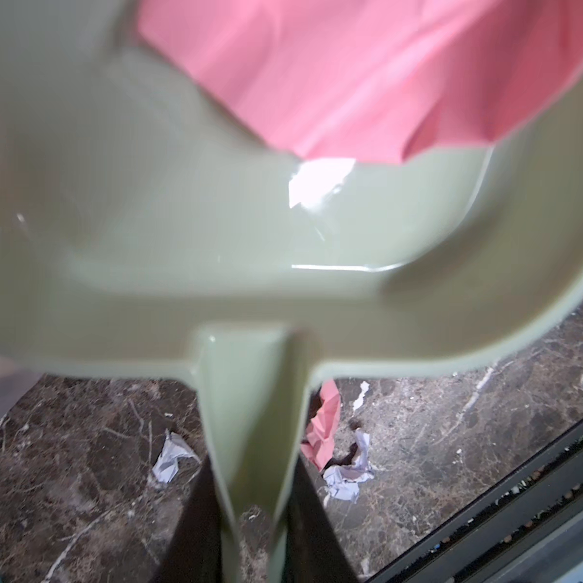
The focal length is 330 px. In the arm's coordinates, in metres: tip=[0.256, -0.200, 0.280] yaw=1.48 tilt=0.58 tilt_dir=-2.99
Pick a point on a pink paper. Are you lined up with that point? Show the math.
Pink paper: pixel (322, 426)
Where the gripper would land: (287, 356)
Gap right in the picture ≈ 0.035 m
Gap up in the picture ≈ -0.063 m
Picture right, in the arm's axes = (cos(yaw), sin(yaw)) = (cos(1.48), sin(1.48)) = (0.091, 0.996)
Picture up, in the arm's axes = (-sin(yaw), cos(yaw)) = (-0.996, 0.091)
Move = gap right × picture right + gap up × picture up = 0.035 × (0.091, 0.996) + (-0.063) × (-0.996, 0.091) = (0.066, 0.029) m
Target = tip + move = (0.256, -0.200) + (0.066, 0.029) = (0.322, -0.171) m
Distance to move = √(0.066² + 0.029²) = 0.072 m
Lined up (within 0.02 m)? 0.072 ≥ 0.02, so no
